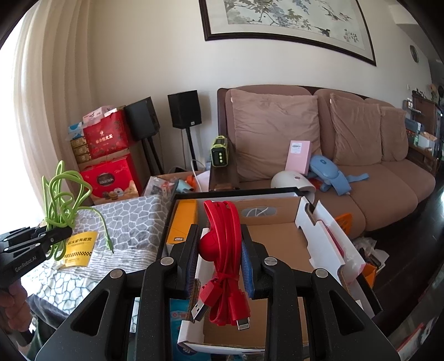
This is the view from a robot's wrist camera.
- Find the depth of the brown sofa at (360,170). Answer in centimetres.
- 79.6 centimetres
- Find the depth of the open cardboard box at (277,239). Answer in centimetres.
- 28.7 centimetres
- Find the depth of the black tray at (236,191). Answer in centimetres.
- 36.8 centimetres
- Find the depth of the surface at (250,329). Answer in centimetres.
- 15.0 centimetres
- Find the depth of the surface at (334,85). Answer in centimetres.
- 97.0 centimetres
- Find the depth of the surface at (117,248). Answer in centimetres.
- 31.3 centimetres
